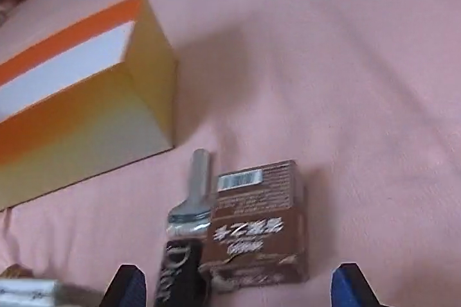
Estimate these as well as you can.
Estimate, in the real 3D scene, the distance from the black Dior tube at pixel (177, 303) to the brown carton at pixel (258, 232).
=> 1.7 in
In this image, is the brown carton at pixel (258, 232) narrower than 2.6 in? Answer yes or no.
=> yes
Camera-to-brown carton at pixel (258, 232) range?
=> 6.2 in
